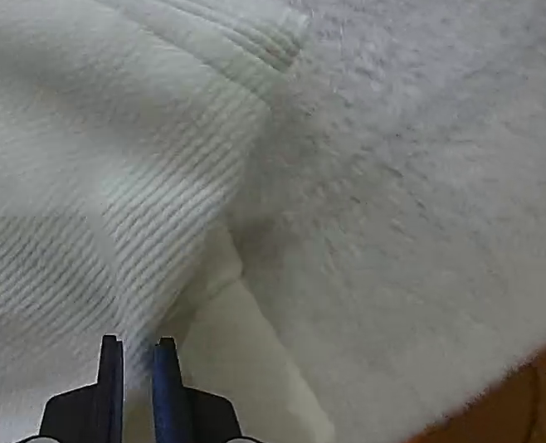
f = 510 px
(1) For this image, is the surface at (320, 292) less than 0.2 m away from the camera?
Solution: Yes
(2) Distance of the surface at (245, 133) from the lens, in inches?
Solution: ~4.6 in
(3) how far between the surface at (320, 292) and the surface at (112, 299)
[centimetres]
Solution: ~5.4 cm
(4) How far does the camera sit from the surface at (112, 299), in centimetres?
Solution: ~11.5 cm
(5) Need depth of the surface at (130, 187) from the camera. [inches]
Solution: ~4.5 in
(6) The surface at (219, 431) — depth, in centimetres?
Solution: ~8.8 cm
